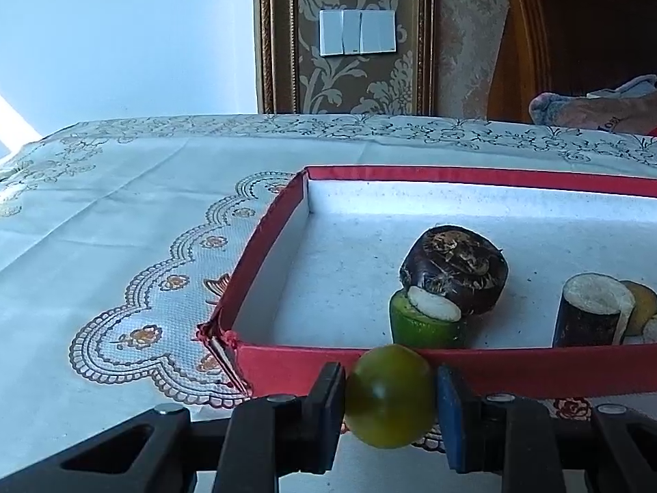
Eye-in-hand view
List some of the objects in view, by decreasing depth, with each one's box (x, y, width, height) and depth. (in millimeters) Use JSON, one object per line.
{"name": "white light switch", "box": [360, 10, 36, 43], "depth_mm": 964}
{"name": "white light switch", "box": [343, 10, 19, 45], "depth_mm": 922}
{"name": "white light switch", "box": [319, 10, 26, 47], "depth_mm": 900}
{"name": "green cucumber piece", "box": [389, 289, 78, 60], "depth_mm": 207}
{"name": "dark purple eggplant piece", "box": [552, 274, 83, 73], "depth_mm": 203}
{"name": "dark purple eggplant piece", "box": [399, 225, 109, 92], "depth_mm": 198}

